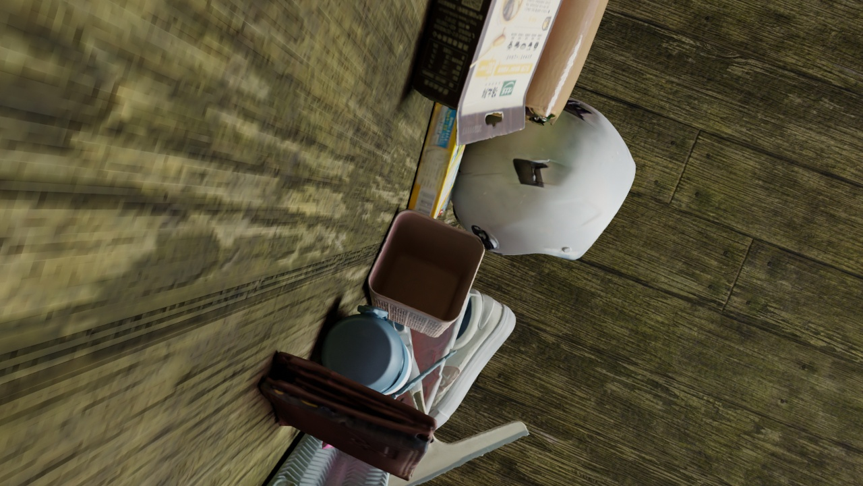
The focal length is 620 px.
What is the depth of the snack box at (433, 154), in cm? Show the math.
Edge pixels: (454, 109), (426, 214)
True size across the view ≈ 11.0 cm
Apparent size = √((454 − 426)² + (214 − 109)²) = 109 px
Distance from the camera = focal length × true size ÷ apparent size = 620 × 11.0 ÷ 109 = 62.6 cm
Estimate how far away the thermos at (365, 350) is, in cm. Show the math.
Edge pixels: (326, 335), (410, 372)
True size across the view ≈ 8.1 cm
Apparent size = √((410 − 326)² + (372 − 335)²) = 92 px
Distance from the camera = focal length × true size ÷ apparent size = 620 × 8.1 ÷ 92 = 54.6 cm
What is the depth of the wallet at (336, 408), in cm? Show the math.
Edge pixels: (262, 376), (425, 452)
True size across the view ≈ 11.4 cm
Apparent size = √((425 − 262)² + (452 − 376)²) = 180 px
Distance from the camera = focal length × true size ÷ apparent size = 620 × 11.4 ÷ 180 = 39.3 cm
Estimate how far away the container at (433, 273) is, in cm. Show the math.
Edge pixels: (448, 224), (406, 327)
True size across the view ≈ 11.0 cm
Apparent size = √((448 − 406)² + (327 − 224)²) = 111 px
Distance from the camera = focal length × true size ÷ apparent size = 620 × 11.0 ÷ 111 = 61.4 cm
